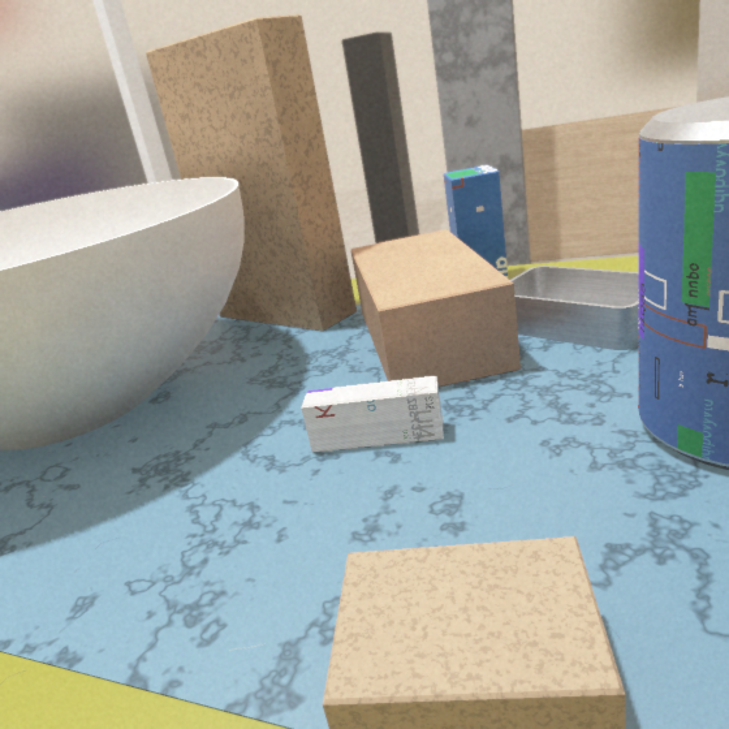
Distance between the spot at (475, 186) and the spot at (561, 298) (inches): 3.5
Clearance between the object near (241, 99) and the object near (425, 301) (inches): 0.3
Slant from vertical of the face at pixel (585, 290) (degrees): 0
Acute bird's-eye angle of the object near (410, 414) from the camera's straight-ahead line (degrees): 81
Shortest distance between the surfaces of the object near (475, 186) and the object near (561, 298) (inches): 1.7
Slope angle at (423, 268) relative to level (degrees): 0
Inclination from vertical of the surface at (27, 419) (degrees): 45
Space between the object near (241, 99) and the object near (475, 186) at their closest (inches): 2.8
